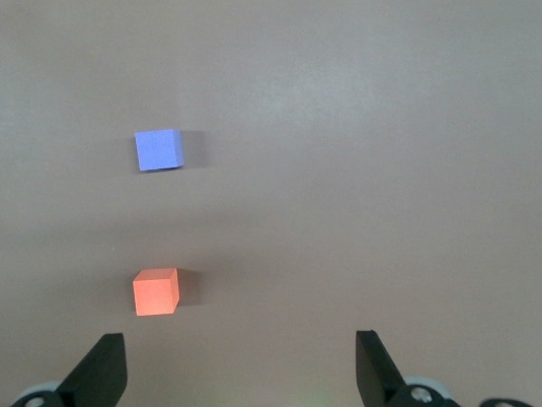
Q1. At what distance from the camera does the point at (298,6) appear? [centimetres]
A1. 63.6

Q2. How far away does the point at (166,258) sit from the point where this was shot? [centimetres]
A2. 70.3

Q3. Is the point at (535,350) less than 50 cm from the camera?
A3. no

